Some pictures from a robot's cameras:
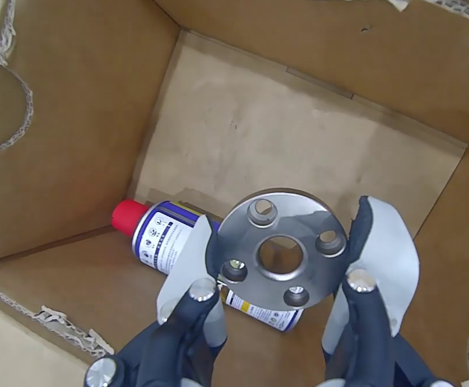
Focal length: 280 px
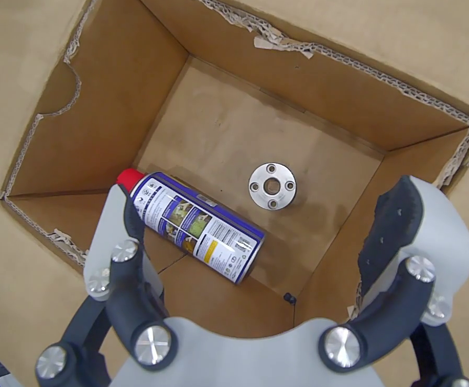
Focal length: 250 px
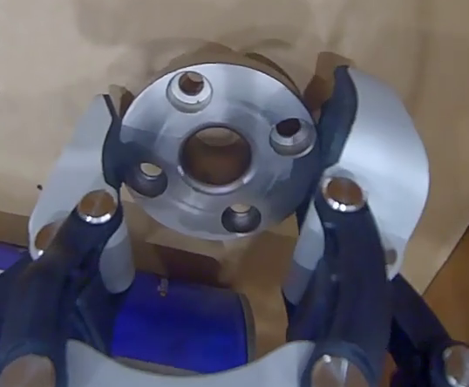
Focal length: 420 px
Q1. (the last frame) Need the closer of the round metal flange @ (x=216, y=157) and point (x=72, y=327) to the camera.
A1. point (x=72, y=327)

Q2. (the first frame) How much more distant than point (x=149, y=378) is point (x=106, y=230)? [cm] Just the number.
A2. 23.9

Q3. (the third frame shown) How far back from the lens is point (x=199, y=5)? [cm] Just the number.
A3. 11.1

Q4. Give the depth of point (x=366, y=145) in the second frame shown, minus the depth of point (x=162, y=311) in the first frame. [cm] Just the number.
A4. 19.5

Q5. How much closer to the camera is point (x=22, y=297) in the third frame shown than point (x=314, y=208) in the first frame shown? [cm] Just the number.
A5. 2.3

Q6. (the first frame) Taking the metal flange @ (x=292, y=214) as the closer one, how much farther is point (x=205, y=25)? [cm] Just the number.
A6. 14.7

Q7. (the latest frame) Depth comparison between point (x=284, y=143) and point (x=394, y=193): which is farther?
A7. point (x=284, y=143)

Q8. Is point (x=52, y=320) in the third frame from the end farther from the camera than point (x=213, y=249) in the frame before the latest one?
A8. no

